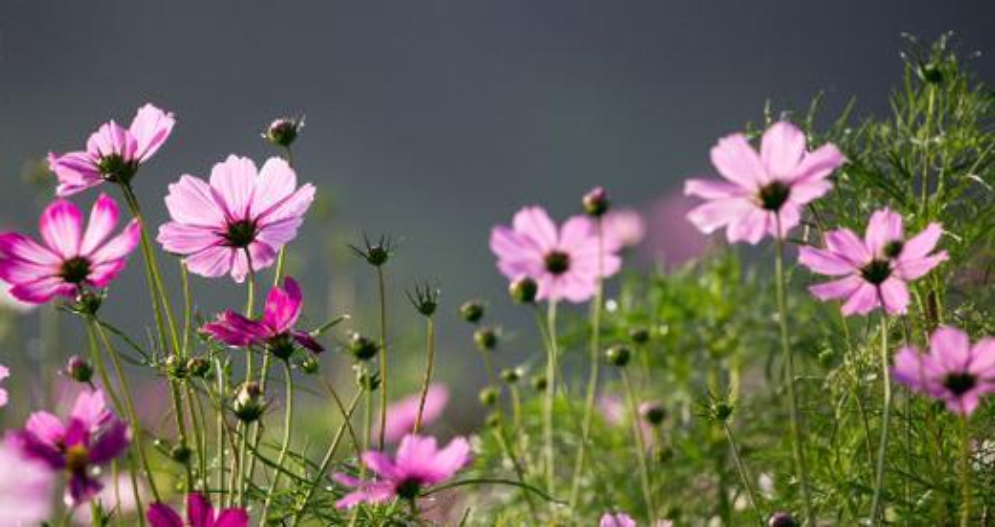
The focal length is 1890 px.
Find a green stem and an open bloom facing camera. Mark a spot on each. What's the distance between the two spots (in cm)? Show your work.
Green stem: pixel (285, 438), depth ≈ 88.6 cm
Open bloom facing camera: pixel (235, 216), depth ≈ 91.9 cm
Difference across the image ≈ 10.9 cm
Depth difference = 91.9 - 88.6 = 3.3 cm
Straight-line distance = √(difference across the image² + depth difference²) = √(10.9² + 3.3²) = 11.4 cm
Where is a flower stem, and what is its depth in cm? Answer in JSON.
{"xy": [592, 375], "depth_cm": 100.4}
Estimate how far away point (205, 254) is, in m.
0.943
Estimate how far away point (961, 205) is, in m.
1.056
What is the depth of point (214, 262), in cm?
94.7
